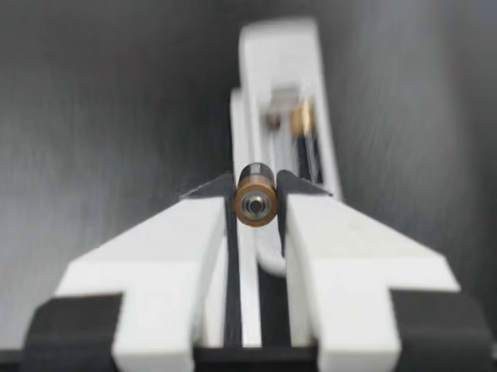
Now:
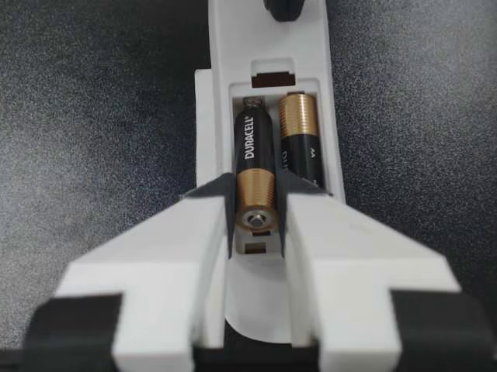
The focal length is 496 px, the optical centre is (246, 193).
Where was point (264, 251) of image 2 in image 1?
hidden
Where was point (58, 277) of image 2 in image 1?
hidden
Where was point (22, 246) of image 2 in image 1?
[119, 214]
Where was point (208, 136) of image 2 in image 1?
[243, 138]
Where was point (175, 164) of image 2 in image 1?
[221, 157]
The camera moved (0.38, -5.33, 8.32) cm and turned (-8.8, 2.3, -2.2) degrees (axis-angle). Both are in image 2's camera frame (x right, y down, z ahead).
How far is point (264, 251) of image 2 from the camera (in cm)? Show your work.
In image 1: hidden, so can't triangulate
Depth ≈ 16.3 cm
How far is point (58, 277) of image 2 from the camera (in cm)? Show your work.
In image 1: hidden, so can't triangulate
Depth ≈ 18.5 cm
